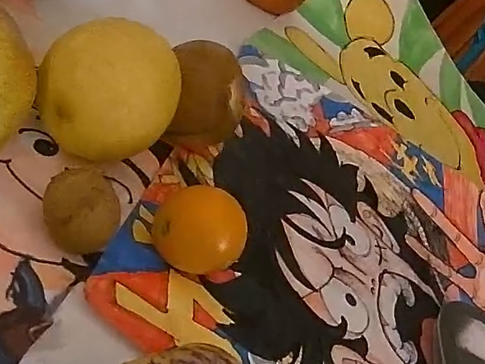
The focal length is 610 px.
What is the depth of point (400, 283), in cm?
31.4
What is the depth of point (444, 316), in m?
0.300
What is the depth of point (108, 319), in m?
0.194
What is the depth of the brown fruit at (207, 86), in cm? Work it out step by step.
Actual size ≈ 4.9 cm
Endpoints: (199, 148), (213, 41)
Size in the image = √((213 - 199)² + (148 - 41)²) = 108 px
Distance = focal length · actual size / size in the image = 610 · 4.9 / 108 = 27.7 cm
